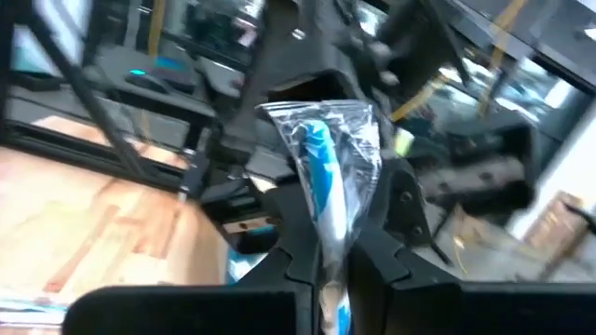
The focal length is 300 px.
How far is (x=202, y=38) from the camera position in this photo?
295.8 centimetres

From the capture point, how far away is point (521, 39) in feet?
10.409

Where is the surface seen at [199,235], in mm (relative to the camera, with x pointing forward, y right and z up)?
(487, -169, -111)

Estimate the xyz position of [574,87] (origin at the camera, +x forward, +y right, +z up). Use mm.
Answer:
(3587, 3256, 967)

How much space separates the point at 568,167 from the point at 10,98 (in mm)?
5082

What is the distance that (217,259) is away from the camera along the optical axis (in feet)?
1.491

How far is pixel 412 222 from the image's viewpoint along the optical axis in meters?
0.156

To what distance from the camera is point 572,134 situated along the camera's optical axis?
12.309 feet

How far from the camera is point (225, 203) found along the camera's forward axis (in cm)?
18.7

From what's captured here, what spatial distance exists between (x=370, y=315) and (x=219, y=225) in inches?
5.69

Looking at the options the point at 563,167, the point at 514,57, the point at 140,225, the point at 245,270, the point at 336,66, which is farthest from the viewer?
the point at 563,167

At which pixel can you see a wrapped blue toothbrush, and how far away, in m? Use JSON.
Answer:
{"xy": [324, 177], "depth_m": 0.084}

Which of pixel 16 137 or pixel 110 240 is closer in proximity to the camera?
pixel 110 240

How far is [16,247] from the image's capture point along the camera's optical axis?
1.111 ft

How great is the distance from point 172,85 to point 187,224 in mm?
649

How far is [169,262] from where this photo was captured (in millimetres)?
411

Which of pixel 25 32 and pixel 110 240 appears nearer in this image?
pixel 110 240

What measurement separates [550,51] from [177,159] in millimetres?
4159
